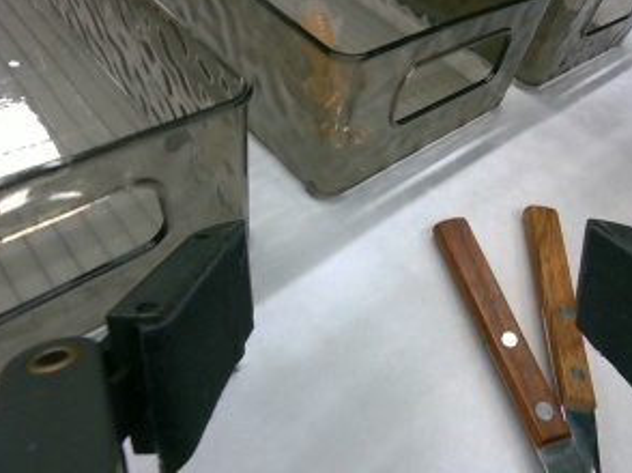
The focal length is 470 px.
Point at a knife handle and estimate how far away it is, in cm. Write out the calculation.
Location: (467, 265)
Edges: (445, 222), (554, 440)
Apparent span = sqrt((554 - 445)**2 + (440 - 222)**2) = 244 px
Real span ~ 9.4 cm
Distance = focal length * real span / apparent span = 470 * 9.4 / 244 = 18.1 cm
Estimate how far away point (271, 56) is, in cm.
18.8
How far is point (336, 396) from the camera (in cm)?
16.3
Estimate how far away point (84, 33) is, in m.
0.247
